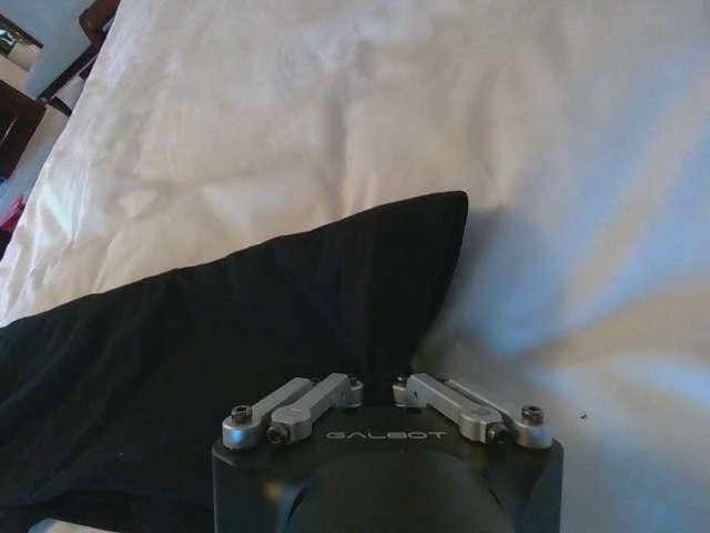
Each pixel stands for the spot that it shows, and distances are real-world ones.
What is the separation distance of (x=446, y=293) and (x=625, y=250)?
0.08m

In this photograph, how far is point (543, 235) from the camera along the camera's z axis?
0.19 meters

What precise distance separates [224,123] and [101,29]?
151.3 centimetres

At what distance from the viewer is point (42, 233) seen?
0.61 m

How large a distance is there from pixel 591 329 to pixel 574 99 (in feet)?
0.36

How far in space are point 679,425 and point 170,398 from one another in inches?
10.15

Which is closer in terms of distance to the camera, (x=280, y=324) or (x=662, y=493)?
(x=662, y=493)

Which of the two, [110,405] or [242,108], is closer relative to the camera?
[110,405]

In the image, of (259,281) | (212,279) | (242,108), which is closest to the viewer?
(259,281)

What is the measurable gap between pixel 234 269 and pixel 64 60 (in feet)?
11.77

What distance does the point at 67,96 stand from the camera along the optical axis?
3.59 meters

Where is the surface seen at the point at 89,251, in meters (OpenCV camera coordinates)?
(-0.286, -0.021, 0.473)

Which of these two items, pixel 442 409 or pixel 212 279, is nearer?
pixel 442 409

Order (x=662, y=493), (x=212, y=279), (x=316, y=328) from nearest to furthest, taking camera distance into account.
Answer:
(x=662, y=493)
(x=316, y=328)
(x=212, y=279)

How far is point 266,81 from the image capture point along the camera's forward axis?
40.8 cm

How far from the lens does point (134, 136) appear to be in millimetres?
528

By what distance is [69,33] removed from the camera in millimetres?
2940

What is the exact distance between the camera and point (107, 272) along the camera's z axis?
42.7 cm

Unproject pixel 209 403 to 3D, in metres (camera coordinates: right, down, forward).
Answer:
(-0.083, 0.078, 0.254)

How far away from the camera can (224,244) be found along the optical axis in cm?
33.4

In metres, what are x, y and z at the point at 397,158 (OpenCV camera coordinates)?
(0.030, -0.070, 0.270)

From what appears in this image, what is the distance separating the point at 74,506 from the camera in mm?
279

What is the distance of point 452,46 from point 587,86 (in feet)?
0.38
